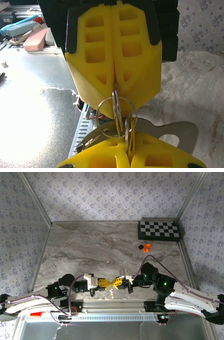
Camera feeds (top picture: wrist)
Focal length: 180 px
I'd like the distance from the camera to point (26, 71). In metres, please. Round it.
0.65 metres
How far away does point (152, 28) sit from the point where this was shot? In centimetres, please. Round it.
10 centimetres
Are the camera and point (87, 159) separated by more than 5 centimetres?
yes
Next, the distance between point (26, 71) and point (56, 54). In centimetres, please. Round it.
13 centimetres
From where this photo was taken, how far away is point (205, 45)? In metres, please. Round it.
0.70 metres
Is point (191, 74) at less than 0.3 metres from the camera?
no
